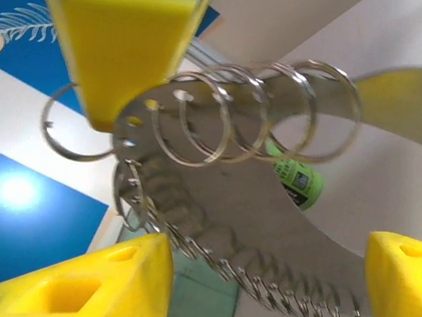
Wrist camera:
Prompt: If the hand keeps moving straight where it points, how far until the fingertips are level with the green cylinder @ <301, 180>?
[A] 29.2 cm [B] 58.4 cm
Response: A

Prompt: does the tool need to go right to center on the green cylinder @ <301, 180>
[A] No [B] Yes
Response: B

